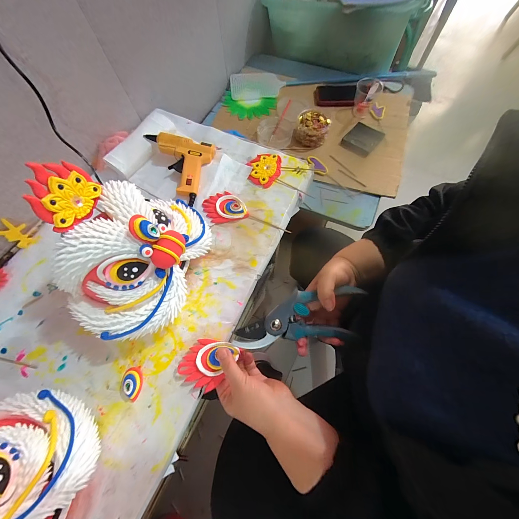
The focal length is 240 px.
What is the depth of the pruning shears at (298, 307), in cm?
33.4
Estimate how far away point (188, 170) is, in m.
0.46
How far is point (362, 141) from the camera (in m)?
0.71
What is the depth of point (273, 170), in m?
0.47
